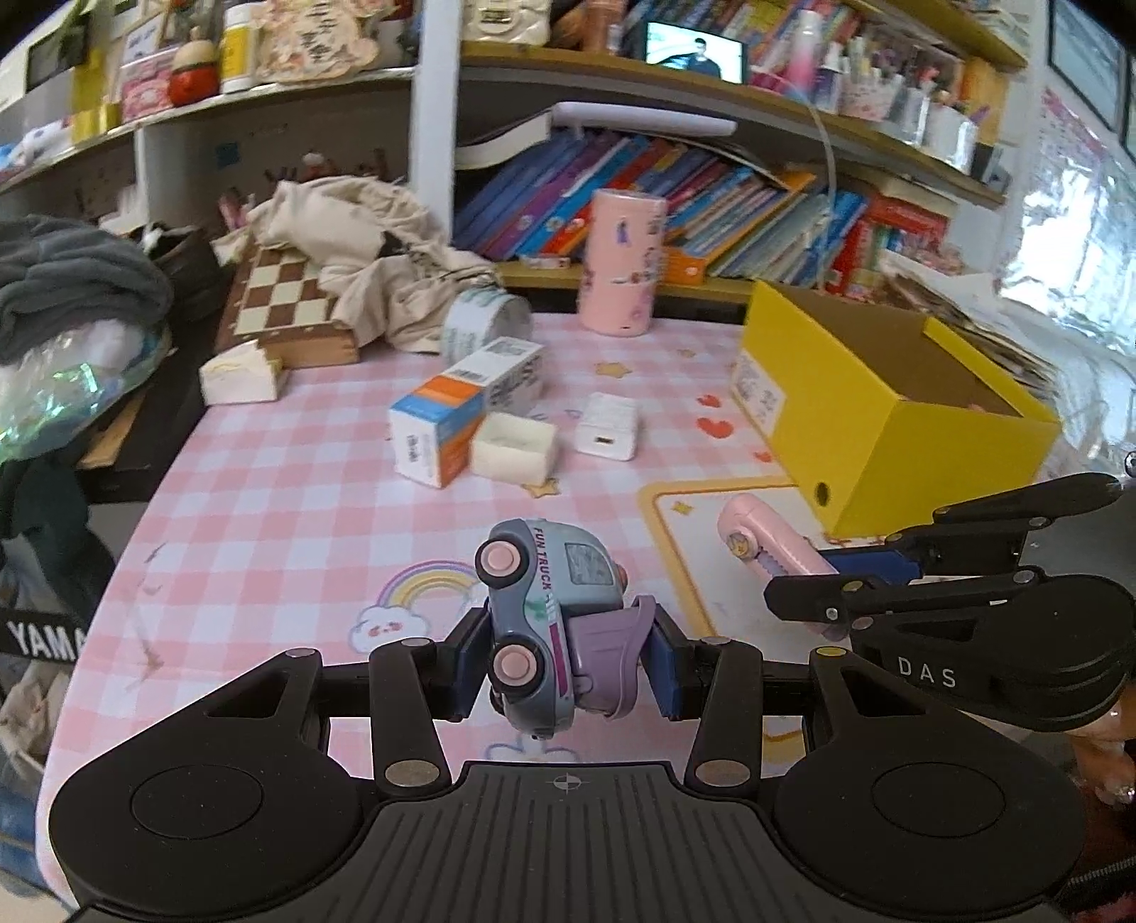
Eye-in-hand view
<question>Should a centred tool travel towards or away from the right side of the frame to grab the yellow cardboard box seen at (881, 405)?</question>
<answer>Towards.</answer>
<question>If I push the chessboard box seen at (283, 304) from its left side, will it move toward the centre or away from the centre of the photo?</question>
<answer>Toward the centre.</answer>
